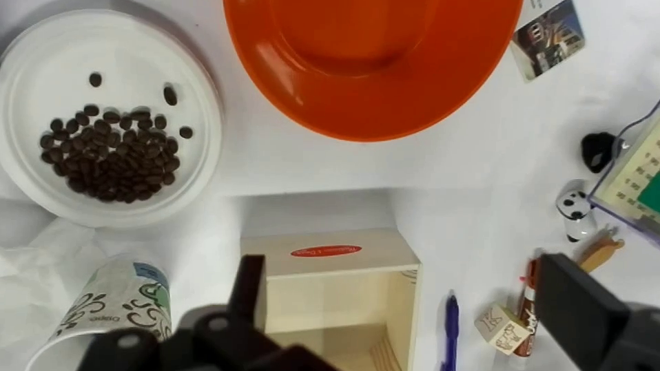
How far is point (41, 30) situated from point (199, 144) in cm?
11.8

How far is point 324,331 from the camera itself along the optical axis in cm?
45.1

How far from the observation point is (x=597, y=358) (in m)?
0.130

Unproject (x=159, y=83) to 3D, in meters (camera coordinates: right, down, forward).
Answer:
(-0.114, -0.068, 0.336)

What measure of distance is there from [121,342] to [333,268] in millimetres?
262

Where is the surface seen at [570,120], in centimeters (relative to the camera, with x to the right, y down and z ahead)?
(18.5, -5.0, 40.2)

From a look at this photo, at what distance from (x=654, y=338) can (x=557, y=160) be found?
333 mm

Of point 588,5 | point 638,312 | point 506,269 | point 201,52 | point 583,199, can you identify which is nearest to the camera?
point 638,312

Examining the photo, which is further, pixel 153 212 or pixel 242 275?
pixel 153 212

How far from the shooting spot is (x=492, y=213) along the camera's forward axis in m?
0.432

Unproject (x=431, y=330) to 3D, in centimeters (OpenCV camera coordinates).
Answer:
(9.4, 13.6, 47.1)

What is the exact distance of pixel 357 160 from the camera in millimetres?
392

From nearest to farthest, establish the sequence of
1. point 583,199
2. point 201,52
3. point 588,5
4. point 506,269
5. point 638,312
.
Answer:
point 638,312, point 201,52, point 588,5, point 583,199, point 506,269

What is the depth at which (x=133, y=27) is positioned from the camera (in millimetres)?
310

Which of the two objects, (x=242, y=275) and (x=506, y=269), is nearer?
(x=242, y=275)

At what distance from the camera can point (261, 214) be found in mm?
395

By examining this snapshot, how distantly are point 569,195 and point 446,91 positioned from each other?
17.4cm

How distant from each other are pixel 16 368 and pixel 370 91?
36.4 centimetres

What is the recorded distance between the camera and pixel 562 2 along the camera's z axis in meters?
0.367

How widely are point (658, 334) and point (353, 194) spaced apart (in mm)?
298

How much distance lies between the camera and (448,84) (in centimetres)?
32.5

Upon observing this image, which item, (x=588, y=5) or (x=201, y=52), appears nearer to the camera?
(x=201, y=52)

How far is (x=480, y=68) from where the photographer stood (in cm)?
31.6
